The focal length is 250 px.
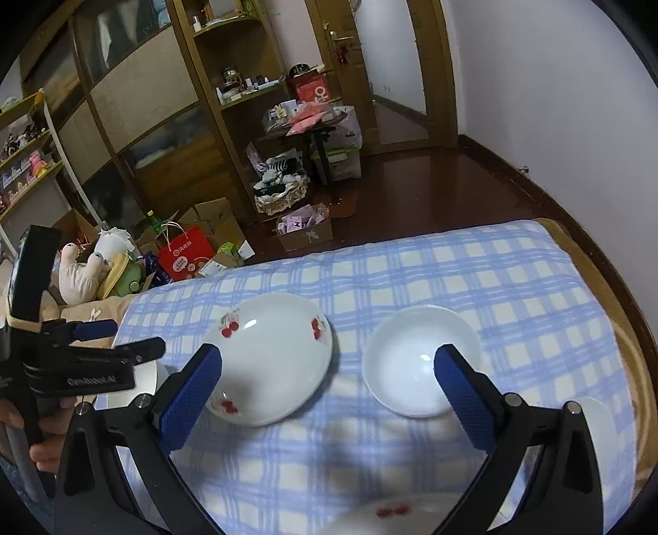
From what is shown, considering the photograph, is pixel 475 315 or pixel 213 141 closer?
pixel 475 315

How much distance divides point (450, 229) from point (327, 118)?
2.420 feet

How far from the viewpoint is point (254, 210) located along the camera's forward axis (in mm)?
1339

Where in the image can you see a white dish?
(601,424)

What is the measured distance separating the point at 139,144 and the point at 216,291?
134.9 cm

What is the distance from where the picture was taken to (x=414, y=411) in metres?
0.18

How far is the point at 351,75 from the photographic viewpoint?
51.21 inches

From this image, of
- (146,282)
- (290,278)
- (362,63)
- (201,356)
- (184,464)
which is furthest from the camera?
(362,63)

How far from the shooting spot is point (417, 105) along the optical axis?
1500mm

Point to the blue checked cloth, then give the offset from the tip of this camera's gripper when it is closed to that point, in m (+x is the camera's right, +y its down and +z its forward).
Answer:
(514, 288), offset (0.244, -0.016, 0.139)

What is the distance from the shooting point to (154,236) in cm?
103.3

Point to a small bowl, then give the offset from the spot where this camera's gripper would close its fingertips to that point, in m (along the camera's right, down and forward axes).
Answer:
(424,362), offset (0.097, 0.056, 0.107)

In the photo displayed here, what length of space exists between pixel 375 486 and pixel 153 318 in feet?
1.53

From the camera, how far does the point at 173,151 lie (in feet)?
3.64

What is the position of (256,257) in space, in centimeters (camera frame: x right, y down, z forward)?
(-34.2, -7.7, 118.0)

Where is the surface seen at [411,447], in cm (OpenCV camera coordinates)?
(7.5, 16.0, 18.3)

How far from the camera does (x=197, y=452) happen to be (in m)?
0.22

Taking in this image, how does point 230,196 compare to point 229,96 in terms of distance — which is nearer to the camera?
point 229,96

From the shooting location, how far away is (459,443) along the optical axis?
17.6 centimetres

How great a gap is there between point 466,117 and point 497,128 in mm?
399
